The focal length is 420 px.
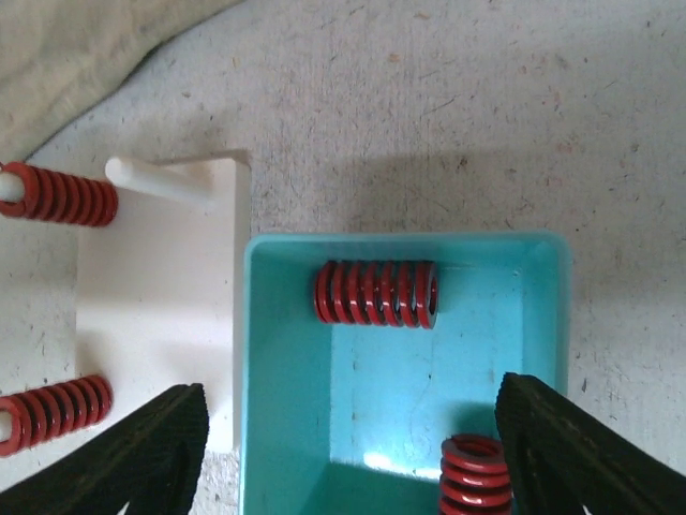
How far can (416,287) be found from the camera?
17.3cm

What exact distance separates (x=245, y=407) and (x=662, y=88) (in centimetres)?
21.0

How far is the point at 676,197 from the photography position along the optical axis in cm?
16.7

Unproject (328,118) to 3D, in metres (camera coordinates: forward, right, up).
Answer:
(0.223, -0.006, 0.073)

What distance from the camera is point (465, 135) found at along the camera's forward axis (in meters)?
0.197

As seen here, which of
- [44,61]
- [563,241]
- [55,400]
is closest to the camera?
[563,241]

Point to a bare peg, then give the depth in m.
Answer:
(161, 176), 0.193 m

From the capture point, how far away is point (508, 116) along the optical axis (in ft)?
0.628

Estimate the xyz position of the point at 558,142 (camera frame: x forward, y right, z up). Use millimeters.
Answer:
(183, 97, 50)

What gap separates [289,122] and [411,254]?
11.3 centimetres

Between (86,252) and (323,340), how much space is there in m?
0.168

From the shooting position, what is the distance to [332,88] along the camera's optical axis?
0.731 feet

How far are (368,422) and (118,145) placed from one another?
235mm

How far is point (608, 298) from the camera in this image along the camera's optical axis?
173 millimetres

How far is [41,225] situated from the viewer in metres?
0.295

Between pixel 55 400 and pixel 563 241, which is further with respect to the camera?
pixel 55 400

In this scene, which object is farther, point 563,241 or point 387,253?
point 387,253

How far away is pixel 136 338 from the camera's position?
241mm
